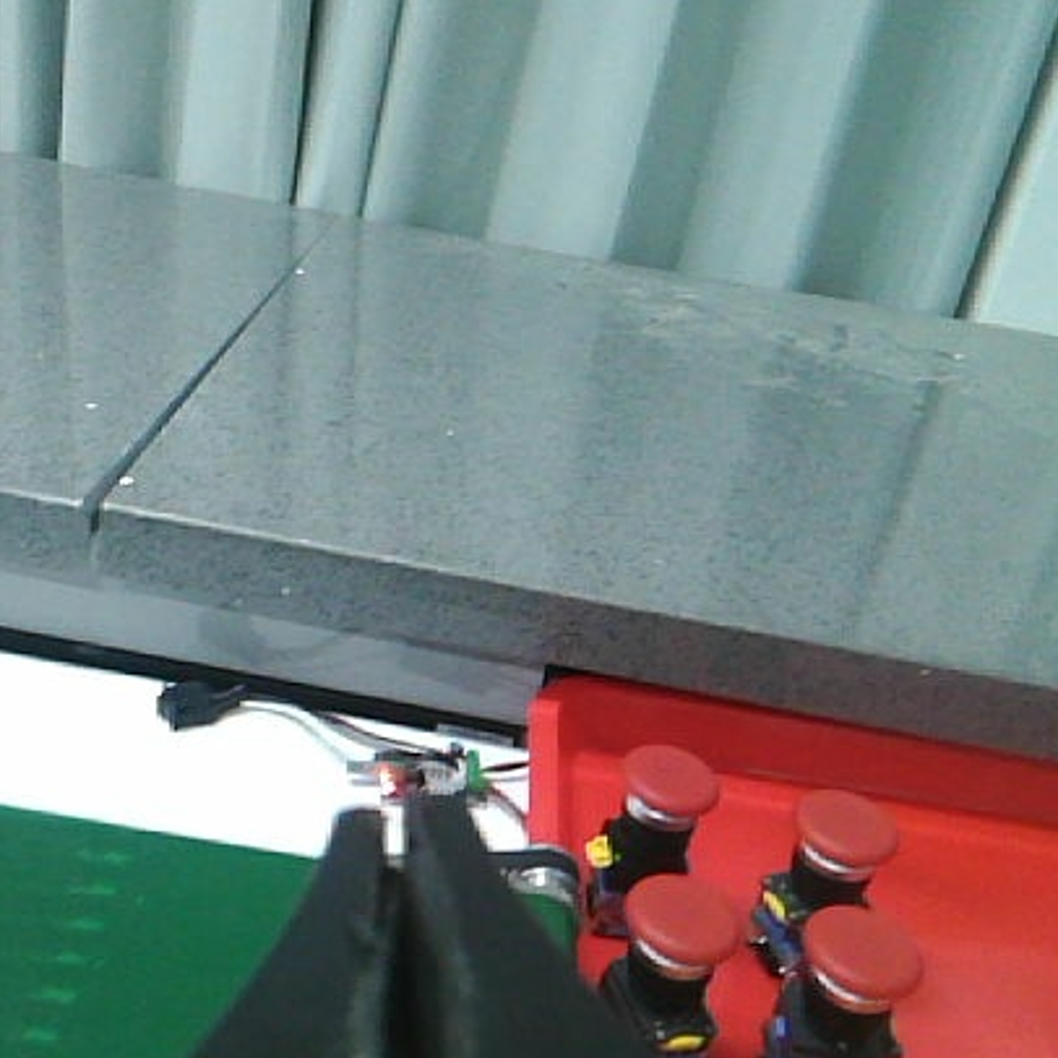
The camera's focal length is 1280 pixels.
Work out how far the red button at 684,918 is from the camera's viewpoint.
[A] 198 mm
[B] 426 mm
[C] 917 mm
B
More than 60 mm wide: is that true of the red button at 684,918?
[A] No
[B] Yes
A
